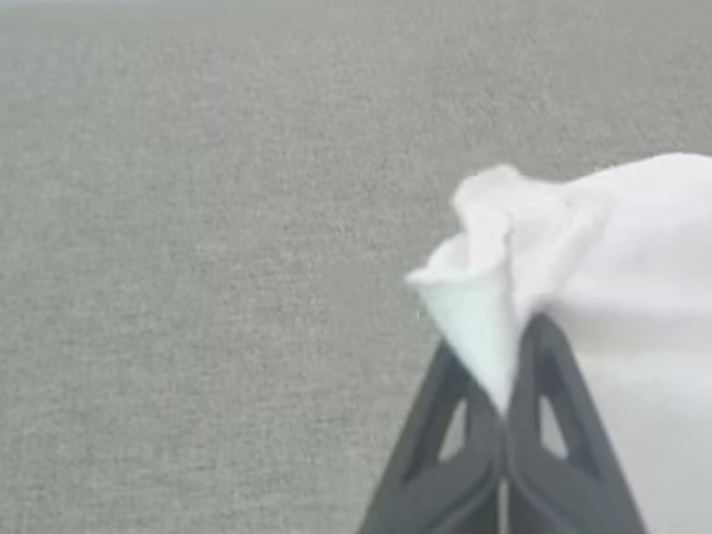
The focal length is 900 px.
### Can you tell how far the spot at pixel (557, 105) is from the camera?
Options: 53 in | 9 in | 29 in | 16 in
16 in

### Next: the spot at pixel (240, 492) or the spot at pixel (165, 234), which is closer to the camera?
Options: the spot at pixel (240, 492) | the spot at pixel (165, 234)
the spot at pixel (240, 492)

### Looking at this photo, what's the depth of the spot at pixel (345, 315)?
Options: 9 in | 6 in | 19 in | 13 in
13 in

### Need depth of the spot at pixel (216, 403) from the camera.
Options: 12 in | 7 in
12 in

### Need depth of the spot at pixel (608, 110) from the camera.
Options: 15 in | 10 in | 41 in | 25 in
15 in

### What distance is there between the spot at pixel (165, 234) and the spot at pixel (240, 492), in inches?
5 in.

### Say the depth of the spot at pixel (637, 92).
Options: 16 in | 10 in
16 in

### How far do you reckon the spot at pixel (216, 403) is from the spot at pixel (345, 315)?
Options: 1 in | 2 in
2 in

